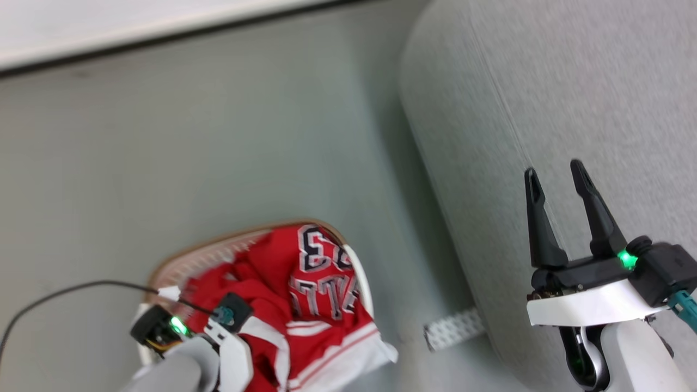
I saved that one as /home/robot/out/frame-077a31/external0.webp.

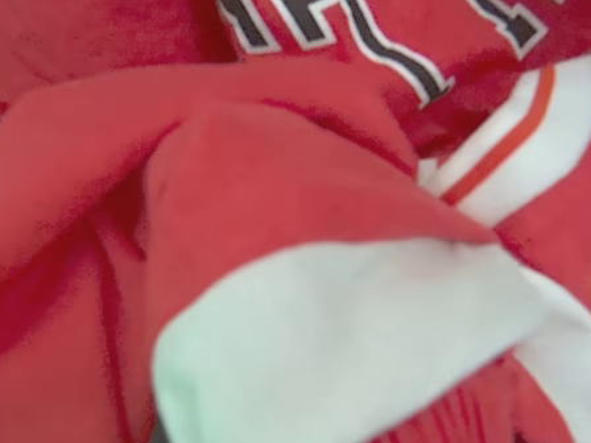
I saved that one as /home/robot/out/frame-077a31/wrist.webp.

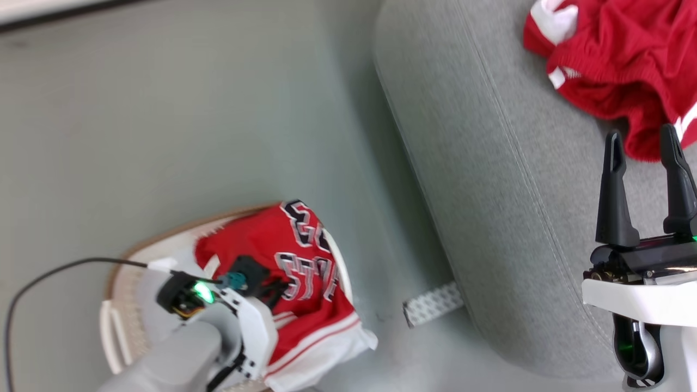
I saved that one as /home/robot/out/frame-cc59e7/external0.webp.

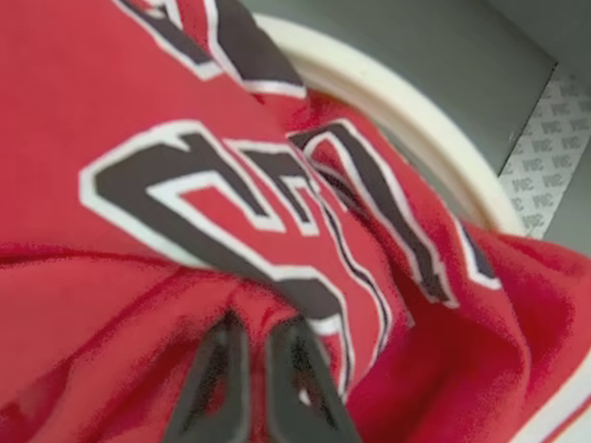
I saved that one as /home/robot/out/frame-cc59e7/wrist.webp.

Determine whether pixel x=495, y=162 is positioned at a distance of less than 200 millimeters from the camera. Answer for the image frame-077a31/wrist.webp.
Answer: Yes
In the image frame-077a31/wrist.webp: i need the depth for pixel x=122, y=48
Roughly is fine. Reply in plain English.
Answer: 176 millimeters from the camera.
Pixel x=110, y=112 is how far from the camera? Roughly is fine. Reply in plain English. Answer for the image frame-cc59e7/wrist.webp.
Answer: Its depth is about 102 millimeters.
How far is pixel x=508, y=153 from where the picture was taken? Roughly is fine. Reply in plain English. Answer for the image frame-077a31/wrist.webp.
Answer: That's 132 millimeters.
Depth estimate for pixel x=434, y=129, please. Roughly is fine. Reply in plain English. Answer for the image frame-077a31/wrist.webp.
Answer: That's 182 millimeters.
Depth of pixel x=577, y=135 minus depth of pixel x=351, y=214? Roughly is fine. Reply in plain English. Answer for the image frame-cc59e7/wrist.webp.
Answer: Pixel x=577, y=135 is farther by 271 millimeters.
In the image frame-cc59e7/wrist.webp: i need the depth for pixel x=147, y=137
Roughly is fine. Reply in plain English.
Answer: Pixel x=147, y=137 sits about 103 millimeters away.
